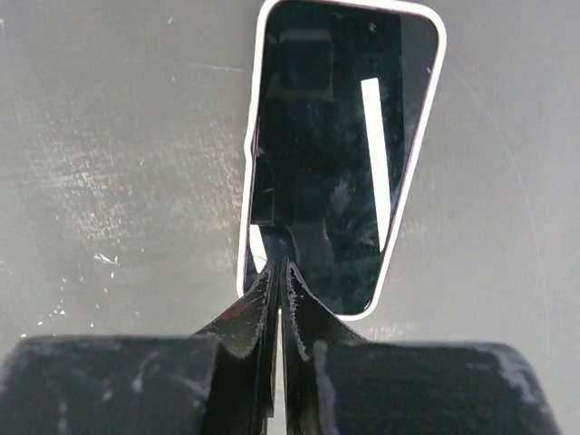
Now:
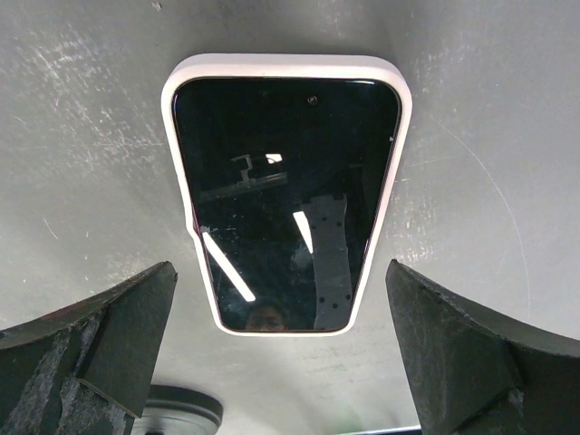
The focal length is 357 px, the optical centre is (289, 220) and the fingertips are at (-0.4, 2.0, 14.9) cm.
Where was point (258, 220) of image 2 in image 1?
[309, 147]
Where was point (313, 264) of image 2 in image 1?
[348, 208]
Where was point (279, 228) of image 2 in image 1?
[325, 158]
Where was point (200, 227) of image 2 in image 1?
[257, 148]
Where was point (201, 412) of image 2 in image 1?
out of view
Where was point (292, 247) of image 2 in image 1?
[333, 184]
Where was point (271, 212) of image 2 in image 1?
[322, 138]
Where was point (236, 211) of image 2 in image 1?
[292, 133]
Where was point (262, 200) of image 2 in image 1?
[317, 123]
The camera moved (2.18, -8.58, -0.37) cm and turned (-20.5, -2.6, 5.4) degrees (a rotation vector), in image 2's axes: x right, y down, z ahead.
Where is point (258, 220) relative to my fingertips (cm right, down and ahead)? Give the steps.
In image 1: (309, 147)
Lens distortion: small
Corrected for the turn = (309, 147) rotated by (20.5, 2.6, -5.4) degrees = (315, -7)
Disparity in y = -7 - 220 = -227 px
Pixels from centre = -7 - 220 = -227 px
Depth = (focal length * move down - pixels from centre * move ahead) / disparity = (357 * (-8.58) - (-227) * (-0.37)) / (-227) = (-3063.06 - 83.99) / (-227) = -3147.05 / (-227) = 13.9 cm
Right of the camera = (x - centre x) * depth / focal length = (258 - 289) * 13.9 / 357 = -1.2 cm
Down from the camera = (y - centre y) * depth / focal length = (220 - 220) * 13.9 / 357 = 0.0 cm
From the fingertips = (right, down, depth) - fingertips = (-1.2, 0.0, 13.9) - (-0.4, 2.0, 14.9) = (-0.8, -2.0, -1.0) cm
Between the fingers? no
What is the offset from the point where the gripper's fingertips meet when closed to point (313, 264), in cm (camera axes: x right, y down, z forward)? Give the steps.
In image 1: (348, 208)
Lens distortion: small
Corrected for the turn = (348, 208) rotated by (20.5, 2.6, -5.4) degrees = (363, 65)
Disparity in y = 65 - 264 = -199 px
Pixels from centre = 65 - 220 = -155 px
Depth = (focal length * move down - pixels from centre * move ahead) / disparity = (357 * (-8.58) - (-155) * (-0.37)) / (-199) = (-3063.06 - 57.35) / (-199) = -3120.41 / (-199) = 15.7 cm
Right of the camera = (x - centre x) * depth / focal length = (313 - 289) * 15.7 / 357 = 1.1 cm
Down from the camera = (y - centre y) * depth / focal length = (264 - 220) * 15.7 / 357 = 1.9 cm
From the fingertips = (right, down, depth) - fingertips = (1.1, 1.9, 15.7) - (-0.4, 2.0, 14.9) = (1.5, -0.1, 0.8) cm
Between the fingers? maybe
